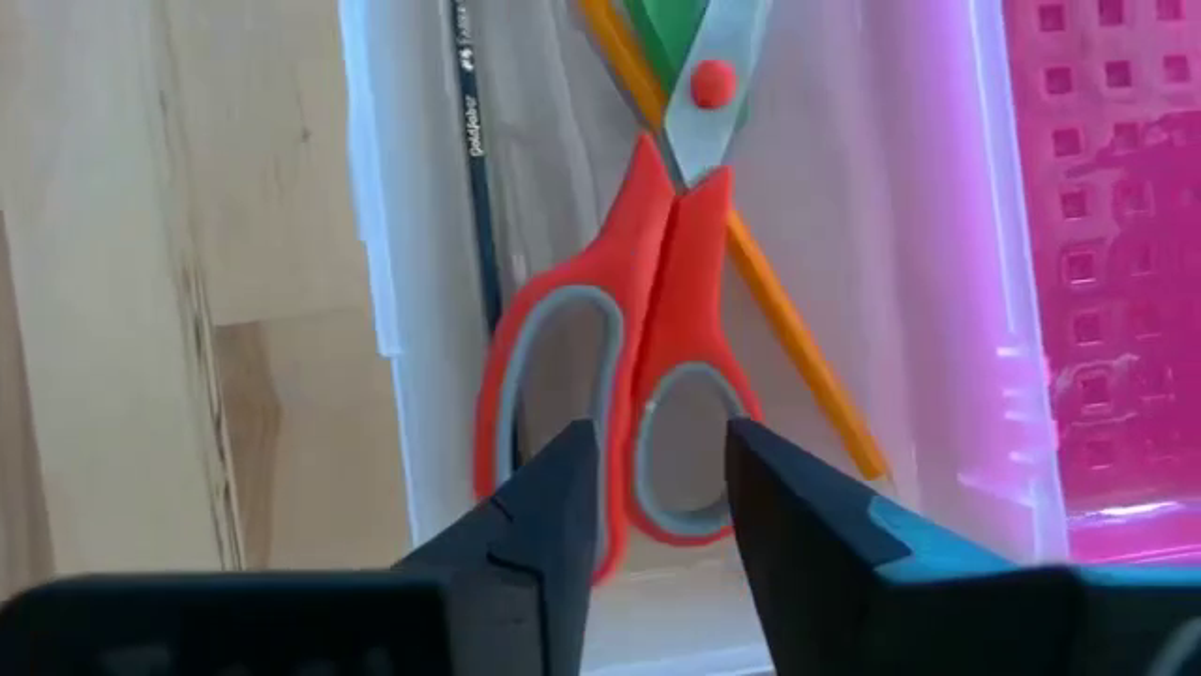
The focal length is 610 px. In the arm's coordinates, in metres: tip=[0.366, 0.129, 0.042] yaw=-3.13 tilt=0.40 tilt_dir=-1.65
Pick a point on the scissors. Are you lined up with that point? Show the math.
Scissors: at (644, 273)
Going straight down, the gripper lands at: (655, 430)
Error right in the image ≈ -0.003 m
Error up in the image ≈ 0.033 m
Image right, in the arm's axes = (cos(yaw), sin(yaw)) = (cos(-3.13), sin(-3.13)) = (-1.000, -0.012)
Image up, in the arm's axes = (-sin(yaw), cos(yaw)) = (0.012, -1.000)
Move = error right · image right + error up · image up = -0.003 · (-1.000, -0.012) + 0.033 · (0.012, -1.000) = (0.003, -0.033) m
Goal = tip + move = (0.366, 0.129) + (0.003, -0.033) = (0.369, 0.096) m
Length of the move = √(0.003² + (-0.033)²) = 0.033 m
Lined up (within 0.02 m)? 0.033 ≥ 0.02, so no
